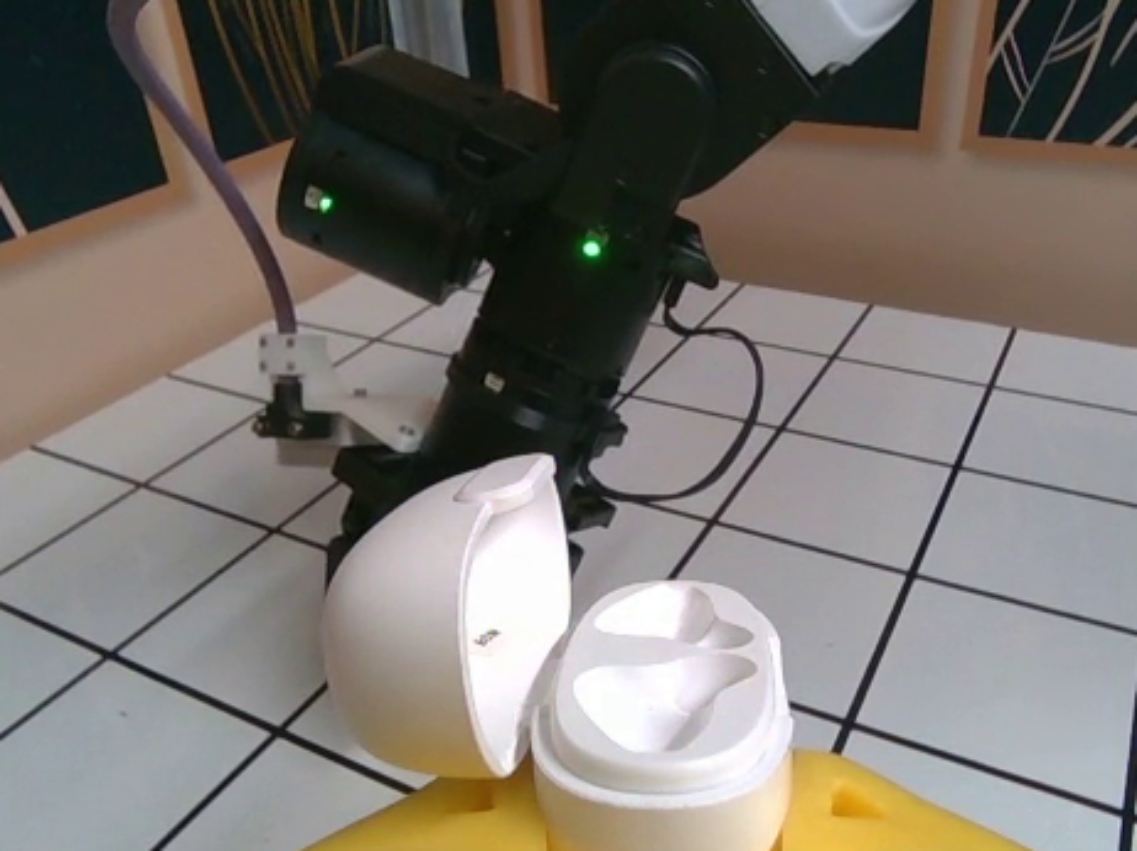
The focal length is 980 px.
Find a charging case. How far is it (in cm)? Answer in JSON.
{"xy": [658, 702], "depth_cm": 8.0}
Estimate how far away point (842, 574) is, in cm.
45.3
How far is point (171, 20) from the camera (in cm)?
61.8
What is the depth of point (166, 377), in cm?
64.6
